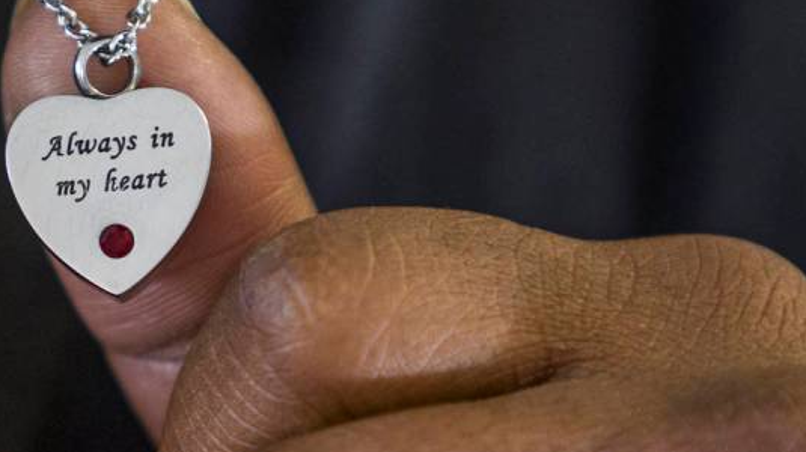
Prompt: i need the depth for the surface at (589, 321)
No need to be exact. Write numbers in words.
Response: Eighteen centimetres

Prompt: the camera and the surface at (573, 371) less than 25 centimetres apart? True or false?
Response: True

Prompt: Would you say the silver pendant @ (110, 178) or the surface at (378, 80) is farther from the camera?
Response: The surface at (378, 80)

Prompt: Work out how far the surface at (386, 178) is from the camera's viewpoint. No need to be exact. Write numbers in words.
Response: Twenty-five centimetres

Prompt: Not the pixel distance, the real one: how far is the silver pendant @ (110, 178) from the surface at (386, 178)? No need to be exact. Write numbers in words.
Response: Six centimetres

Prompt: If you measured straight from the surface at (378, 80) to the surface at (573, 371) with a ruler, what would you get? No need to be exact. Write numbers in words.
Response: Eight centimetres

